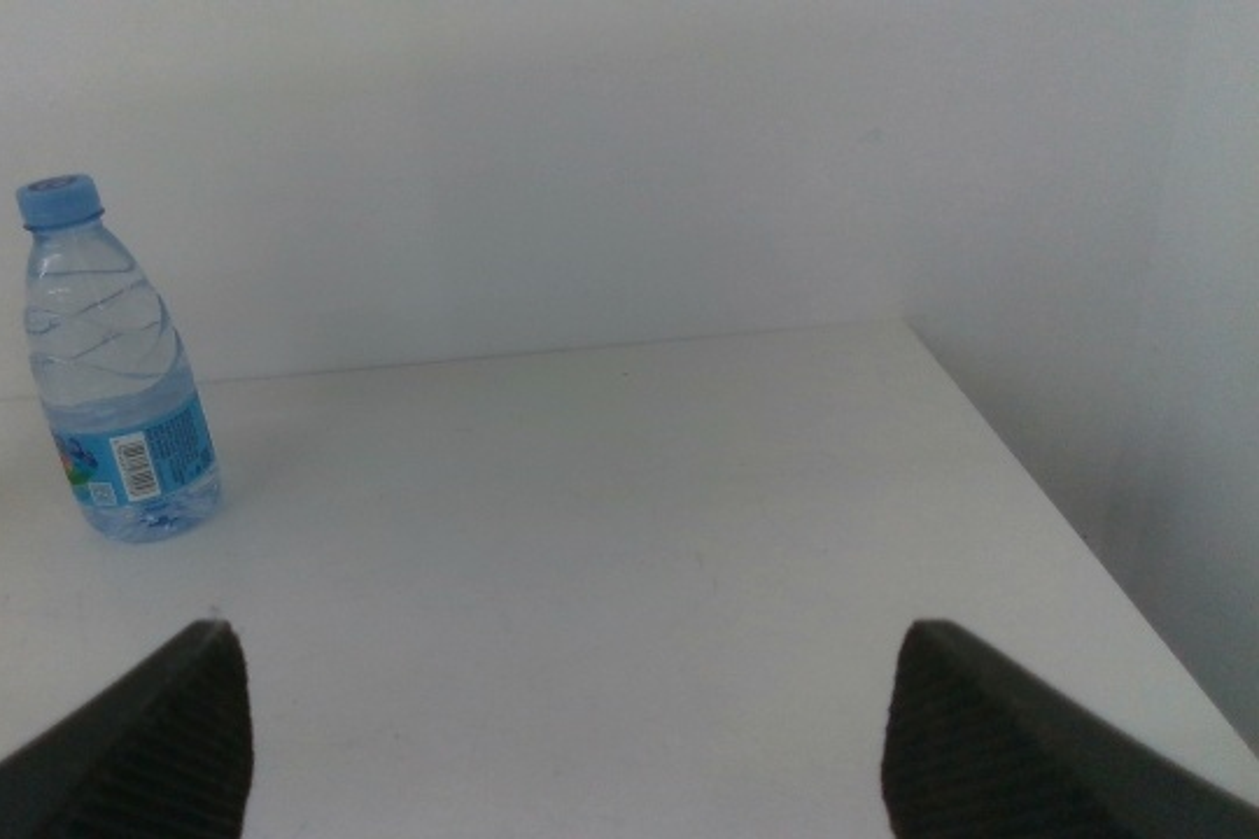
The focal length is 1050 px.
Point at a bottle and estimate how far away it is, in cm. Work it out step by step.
Position in the image: (110, 369)
Edge pixels: (47, 180), (166, 536)
Apparent size = √((166 - 47)² + (536 - 180)²) = 375 px
Real size ≈ 16.7 cm
Depth = focal length · real size / apparent size = 1050 · 16.7 / 375 = 46.8 cm
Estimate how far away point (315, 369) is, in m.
0.67
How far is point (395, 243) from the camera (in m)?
0.63
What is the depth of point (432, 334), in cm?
65.4
